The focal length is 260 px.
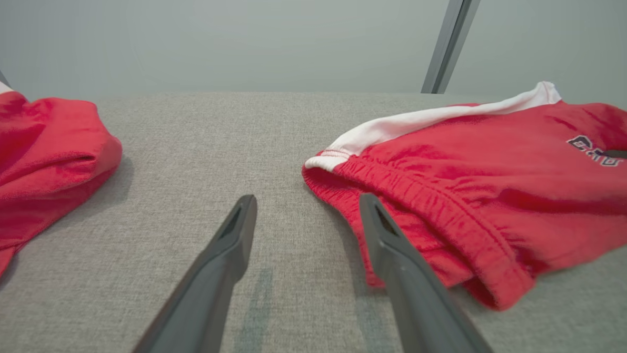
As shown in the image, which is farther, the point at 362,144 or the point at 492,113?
the point at 492,113

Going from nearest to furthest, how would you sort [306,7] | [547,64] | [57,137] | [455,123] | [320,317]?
[320,317] → [57,137] → [455,123] → [306,7] → [547,64]

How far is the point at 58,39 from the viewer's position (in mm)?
510

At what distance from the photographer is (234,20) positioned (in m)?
0.51

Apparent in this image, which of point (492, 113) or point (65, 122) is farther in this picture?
point (492, 113)

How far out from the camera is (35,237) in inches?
5.86

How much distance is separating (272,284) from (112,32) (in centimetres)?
64.5

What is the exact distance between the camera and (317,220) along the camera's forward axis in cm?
16.2

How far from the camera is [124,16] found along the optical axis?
49.5cm

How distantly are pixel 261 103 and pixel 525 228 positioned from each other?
263mm

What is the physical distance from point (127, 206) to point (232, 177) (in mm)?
70

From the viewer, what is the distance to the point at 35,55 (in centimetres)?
52.6

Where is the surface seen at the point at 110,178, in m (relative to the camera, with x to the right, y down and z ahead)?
(-0.152, 0.002, 0.189)

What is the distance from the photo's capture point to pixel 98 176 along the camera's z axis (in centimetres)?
16.8

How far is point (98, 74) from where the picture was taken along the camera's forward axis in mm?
563

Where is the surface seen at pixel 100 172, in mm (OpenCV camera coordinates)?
(-133, -3, 158)

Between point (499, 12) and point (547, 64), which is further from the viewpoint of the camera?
point (547, 64)

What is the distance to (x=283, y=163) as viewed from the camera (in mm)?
205

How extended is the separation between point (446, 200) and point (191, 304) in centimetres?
11.1

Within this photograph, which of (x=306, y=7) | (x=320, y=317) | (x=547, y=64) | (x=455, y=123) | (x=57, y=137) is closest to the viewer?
(x=320, y=317)

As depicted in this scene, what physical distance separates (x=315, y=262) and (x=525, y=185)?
0.11 m

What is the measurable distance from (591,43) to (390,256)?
860 millimetres

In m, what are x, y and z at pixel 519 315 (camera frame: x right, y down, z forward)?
(0.103, 0.069, 0.122)
